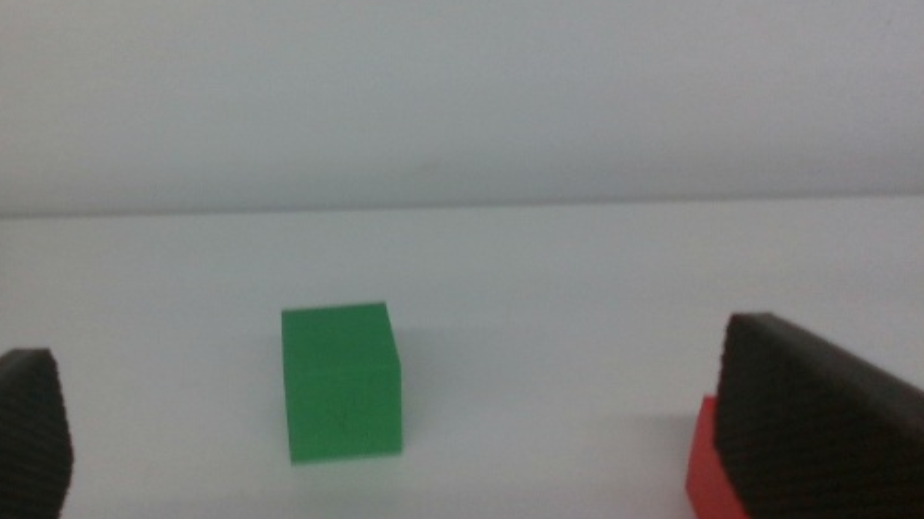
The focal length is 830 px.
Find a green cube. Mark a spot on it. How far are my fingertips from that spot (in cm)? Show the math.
Where the fingertips would meet: at (390, 394), depth ≈ 11.9 cm
Green cube: at (341, 361), depth ≈ 34.7 cm
Forward = object depth − fingertip depth = 34.7 − 11.9 = 22.8 cm
Right of the fingertips ≈ -1.3 cm
Down from the fingertips ≈ 4.2 cm
Total distance = √(forward² + right² + down²) = √(22.8² + (-1.3)² + 4.2²) = 23.2 cm
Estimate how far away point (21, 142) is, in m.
0.622
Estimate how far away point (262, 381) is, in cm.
41.0
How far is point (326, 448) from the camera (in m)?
0.358
